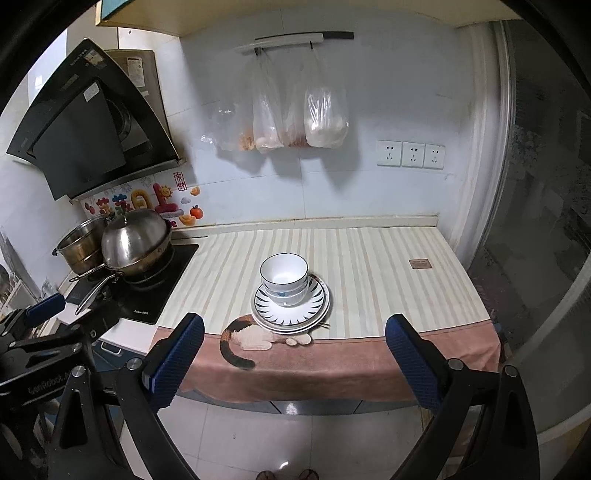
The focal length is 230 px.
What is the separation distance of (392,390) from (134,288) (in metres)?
0.867

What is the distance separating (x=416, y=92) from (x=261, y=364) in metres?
0.867

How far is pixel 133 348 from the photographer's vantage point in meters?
0.488

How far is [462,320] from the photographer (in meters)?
0.464

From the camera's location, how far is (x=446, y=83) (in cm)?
46.6

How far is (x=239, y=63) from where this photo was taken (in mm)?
497

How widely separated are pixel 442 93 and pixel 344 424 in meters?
1.393

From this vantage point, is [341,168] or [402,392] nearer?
[402,392]

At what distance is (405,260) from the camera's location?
67.0 centimetres

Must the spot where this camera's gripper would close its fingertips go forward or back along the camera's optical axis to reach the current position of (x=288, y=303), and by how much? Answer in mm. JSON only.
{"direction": "forward", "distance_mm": 401}

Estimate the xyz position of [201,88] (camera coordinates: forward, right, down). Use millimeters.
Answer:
(543, -297, -502)

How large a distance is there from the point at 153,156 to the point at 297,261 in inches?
23.38

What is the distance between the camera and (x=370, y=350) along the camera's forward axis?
459 mm

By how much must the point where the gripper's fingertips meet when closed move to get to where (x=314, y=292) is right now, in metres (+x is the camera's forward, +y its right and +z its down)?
(0.451, 0.045, 0.075)

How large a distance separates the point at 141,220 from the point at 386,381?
0.841 metres

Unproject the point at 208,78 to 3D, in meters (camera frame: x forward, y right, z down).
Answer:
(0.522, -0.271, -0.523)

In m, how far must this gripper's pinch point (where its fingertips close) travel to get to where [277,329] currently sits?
0.391

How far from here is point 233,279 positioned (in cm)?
68.8

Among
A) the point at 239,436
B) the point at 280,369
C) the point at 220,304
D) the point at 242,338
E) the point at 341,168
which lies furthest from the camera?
the point at 239,436

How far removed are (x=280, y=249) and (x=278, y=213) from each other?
0.469ft

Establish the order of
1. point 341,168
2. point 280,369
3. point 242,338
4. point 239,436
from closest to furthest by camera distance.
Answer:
point 280,369 < point 242,338 < point 341,168 < point 239,436

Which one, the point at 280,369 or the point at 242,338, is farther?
the point at 242,338

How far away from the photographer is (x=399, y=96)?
532 mm

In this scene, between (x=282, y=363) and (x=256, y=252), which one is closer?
(x=282, y=363)

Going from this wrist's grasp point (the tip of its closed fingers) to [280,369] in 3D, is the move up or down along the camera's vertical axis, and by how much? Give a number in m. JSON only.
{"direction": "down", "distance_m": 0.226}

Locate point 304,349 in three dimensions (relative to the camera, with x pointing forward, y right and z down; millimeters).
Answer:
(483, 18, 228)

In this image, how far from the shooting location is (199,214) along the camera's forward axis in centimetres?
85.5
